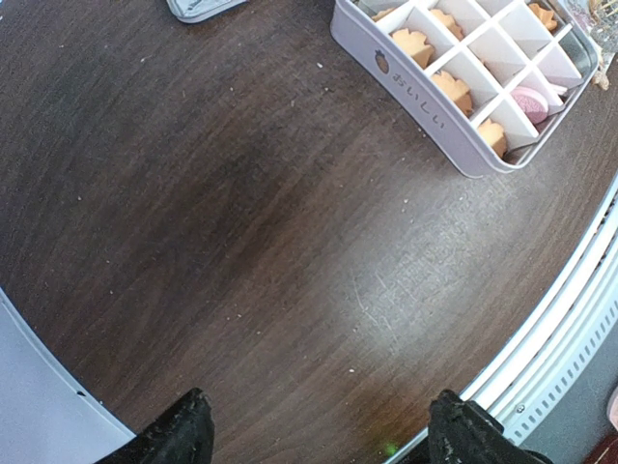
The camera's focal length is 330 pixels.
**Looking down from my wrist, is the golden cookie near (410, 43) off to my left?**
nope

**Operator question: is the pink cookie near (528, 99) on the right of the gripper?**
yep

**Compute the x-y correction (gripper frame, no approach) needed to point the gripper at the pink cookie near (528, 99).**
To line the gripper up with the pink cookie near (528, 99) in its own frame, it should move 159 mm to the right and 105 mm up.

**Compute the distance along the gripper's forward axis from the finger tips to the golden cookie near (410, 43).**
Estimated 182 mm.

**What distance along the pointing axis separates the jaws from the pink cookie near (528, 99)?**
Close to 163 mm.

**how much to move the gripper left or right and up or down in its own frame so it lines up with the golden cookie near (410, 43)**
It's 65 mm to the right and 136 mm up in the gripper's frame.

